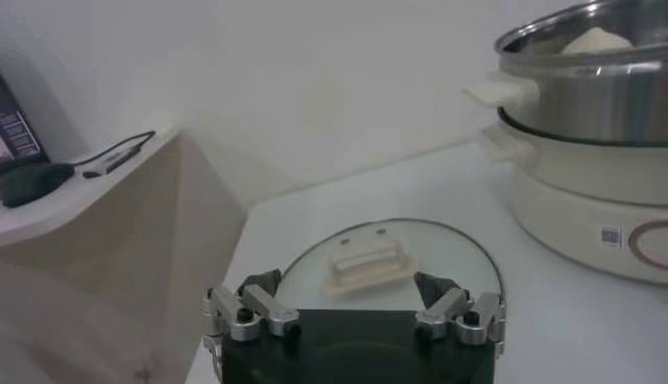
What depth would a depth sensor at the camera report for pixel (604, 69) in inches? ~9.8 in
How far is pixel (625, 68) to pixel (484, 334) in inches? ~8.9 in
the depth at pixel (484, 334) in inches? ~5.6 in
Straight-line distance, pixel (448, 174) to pixel (236, 102) in inches? ~15.9 in
Check whether the distance from the camera to pixel (236, 102) is below 49 in. Yep
